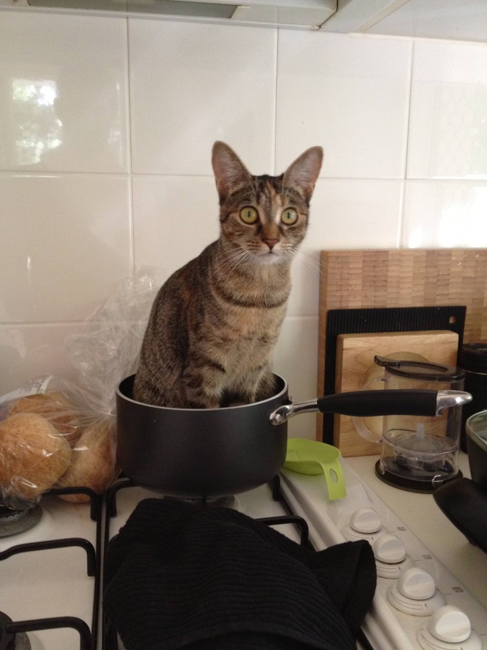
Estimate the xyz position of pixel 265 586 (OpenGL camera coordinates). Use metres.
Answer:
(0.02, -0.25, -0.50)

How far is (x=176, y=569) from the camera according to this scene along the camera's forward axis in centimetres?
54

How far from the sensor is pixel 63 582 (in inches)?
25.6

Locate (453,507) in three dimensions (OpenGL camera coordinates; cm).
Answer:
(24, -21, -60)

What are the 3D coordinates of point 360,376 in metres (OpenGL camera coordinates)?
(0.22, -0.10, -1.00)

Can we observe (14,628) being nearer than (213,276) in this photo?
Yes

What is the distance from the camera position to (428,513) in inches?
30.4

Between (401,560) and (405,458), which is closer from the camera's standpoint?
(401,560)

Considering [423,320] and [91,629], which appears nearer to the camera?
[91,629]

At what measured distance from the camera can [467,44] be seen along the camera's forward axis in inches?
39.5

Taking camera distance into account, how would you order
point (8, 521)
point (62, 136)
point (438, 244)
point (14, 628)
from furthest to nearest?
point (438, 244) → point (62, 136) → point (8, 521) → point (14, 628)

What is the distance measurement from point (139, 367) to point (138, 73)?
1.65 feet

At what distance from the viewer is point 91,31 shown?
87 centimetres

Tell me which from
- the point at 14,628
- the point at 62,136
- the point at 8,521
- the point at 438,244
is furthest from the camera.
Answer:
the point at 438,244

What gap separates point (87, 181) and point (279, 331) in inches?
16.9

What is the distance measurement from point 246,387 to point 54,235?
0.43 m

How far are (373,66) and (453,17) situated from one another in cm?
16

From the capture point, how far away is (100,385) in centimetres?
92

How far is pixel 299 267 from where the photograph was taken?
1.01m

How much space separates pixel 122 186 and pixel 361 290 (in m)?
0.48

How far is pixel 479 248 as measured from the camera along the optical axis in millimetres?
1055

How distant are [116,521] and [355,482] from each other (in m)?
0.39

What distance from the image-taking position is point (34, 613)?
594 mm
